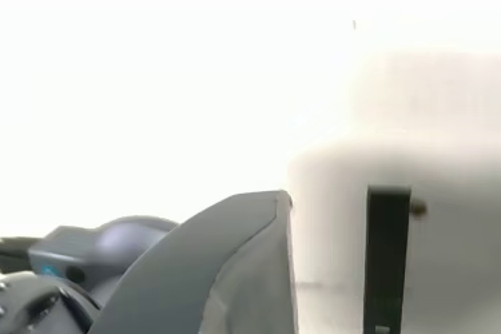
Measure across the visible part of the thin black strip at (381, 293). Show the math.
True size ≈ 1.9 cm
Edge pixels: (366, 293), (403, 295)
Size in the image = √((403 − 366)² + (295 − 293)²) = 37 px
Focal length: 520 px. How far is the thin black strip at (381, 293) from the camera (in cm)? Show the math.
Depth = focal length × true size / size in the image = 520 × 1.9 / 37 = 26.7 cm
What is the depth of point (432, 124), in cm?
22.5
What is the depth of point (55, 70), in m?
0.248
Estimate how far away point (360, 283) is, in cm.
27.0
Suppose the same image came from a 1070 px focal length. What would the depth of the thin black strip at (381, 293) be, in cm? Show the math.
Depth = focal length × true size / size in the image = 1070 × 1.9 / 37 = 54.9 cm
